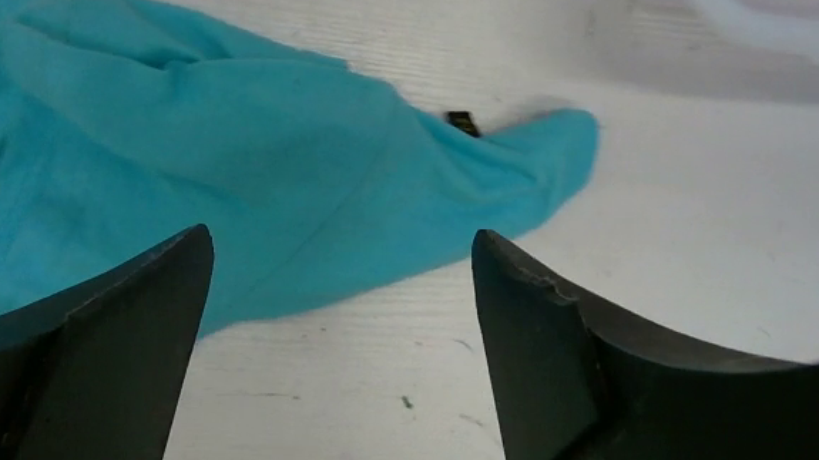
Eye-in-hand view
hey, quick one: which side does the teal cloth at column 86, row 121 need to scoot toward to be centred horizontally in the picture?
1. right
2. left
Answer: 1.
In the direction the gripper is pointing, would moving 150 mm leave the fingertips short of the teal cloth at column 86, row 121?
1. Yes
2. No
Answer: 2.
